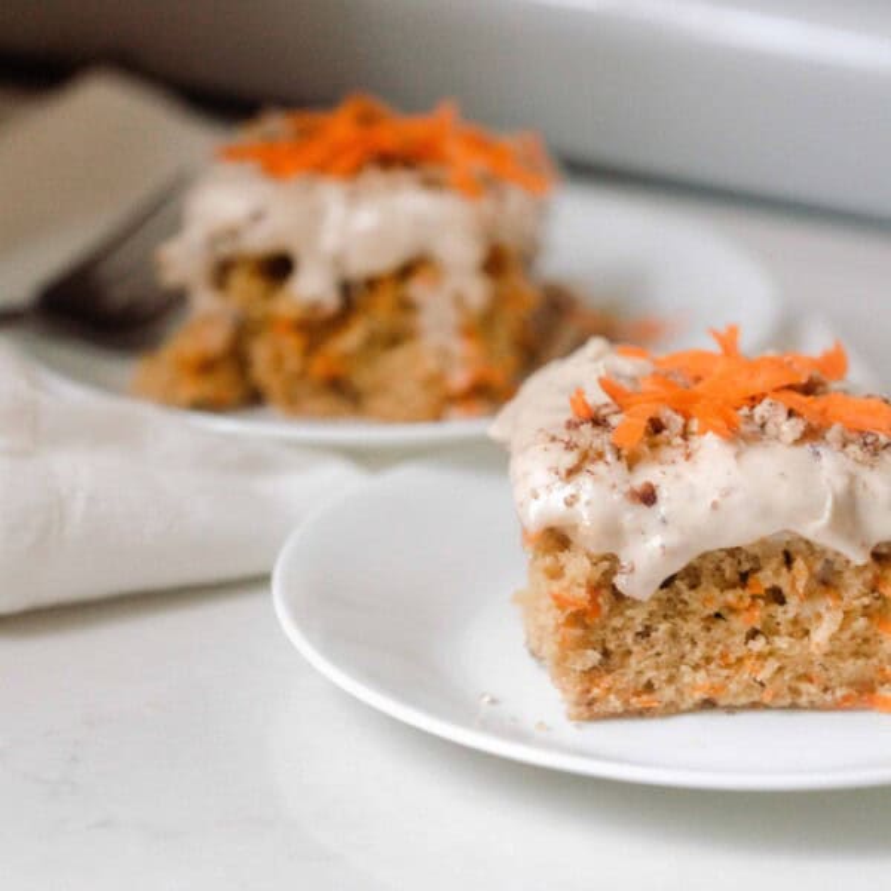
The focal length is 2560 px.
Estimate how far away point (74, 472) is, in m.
0.449
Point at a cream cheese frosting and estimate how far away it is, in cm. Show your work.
Position in the image: (346, 230)
Edges: (168, 242), (536, 230)
Apparent span = sqrt((536 - 168)^2 + (242 - 230)^2) = 368 px
True span: about 7.6 cm
Distance = focal length * true span / apparent span = 2560 * 7.6 / 368 = 52.9 cm
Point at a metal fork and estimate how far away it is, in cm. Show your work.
Position in the image: (116, 279)
Edges: (69, 333), (186, 177)
Apparent span = sqrt((186 - 69)^2 + (333 - 177)^2) = 195 px
True span: about 4.3 cm
Distance = focal length * true span / apparent span = 2560 * 4.3 / 195 = 56.5 cm
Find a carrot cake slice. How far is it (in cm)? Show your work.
Position in the image: (363, 271)
Edges: (171, 284), (536, 244)
Apparent span = sqrt((536 - 171)^2 + (284 - 244)^2) = 367 px
True span: about 7.7 cm
Distance = focal length * true span / apparent span = 2560 * 7.7 / 367 = 53.7 cm
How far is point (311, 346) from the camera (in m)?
0.537
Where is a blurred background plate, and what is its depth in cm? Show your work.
Position in the image: (581, 256)
Edges: (64, 386), (753, 262)
Apparent span = sqrt((753 - 64)^2 + (386 - 262)^2) = 700 px
True span: about 15.7 cm
Distance = focal length * true span / apparent span = 2560 * 15.7 / 700 = 57.4 cm
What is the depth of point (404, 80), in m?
0.674
